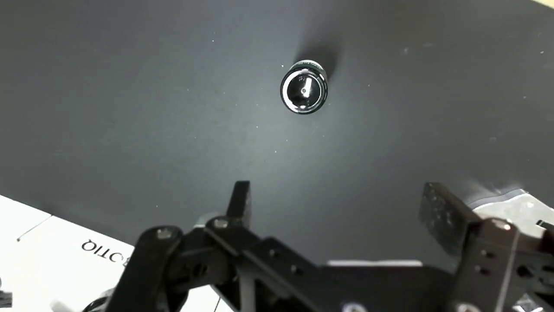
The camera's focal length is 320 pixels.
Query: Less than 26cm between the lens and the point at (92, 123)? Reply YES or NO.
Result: NO.
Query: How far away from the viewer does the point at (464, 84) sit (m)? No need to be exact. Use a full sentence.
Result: Seen from the camera, the point at (464, 84) lies at a depth of 0.51m.
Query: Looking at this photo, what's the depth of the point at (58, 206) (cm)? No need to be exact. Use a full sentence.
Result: The estimated depth of the point at (58, 206) from the camera is 70cm.
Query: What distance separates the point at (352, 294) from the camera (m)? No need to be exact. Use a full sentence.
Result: In this image, the depth of the point at (352, 294) is roughly 0.07m.
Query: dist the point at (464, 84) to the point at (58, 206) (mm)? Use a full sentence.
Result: The direct distance between the point at (464, 84) and the point at (58, 206) works out to 834mm.
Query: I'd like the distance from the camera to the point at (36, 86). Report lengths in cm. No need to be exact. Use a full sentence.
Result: The depth of the point at (36, 86) is 59cm.
